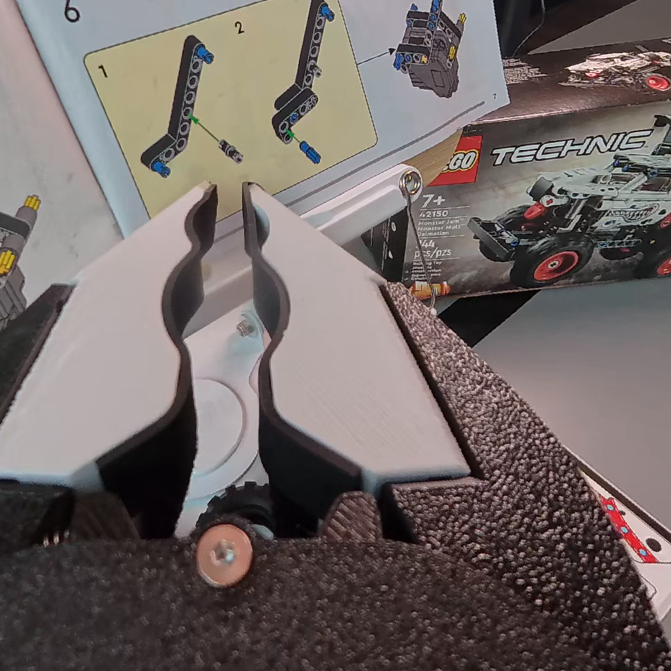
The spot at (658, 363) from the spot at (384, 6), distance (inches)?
11.3
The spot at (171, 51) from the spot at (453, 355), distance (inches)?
4.8
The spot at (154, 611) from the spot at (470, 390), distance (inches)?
2.1
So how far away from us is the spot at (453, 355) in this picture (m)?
0.089
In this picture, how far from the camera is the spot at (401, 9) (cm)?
18.5
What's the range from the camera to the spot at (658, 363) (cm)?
35.8
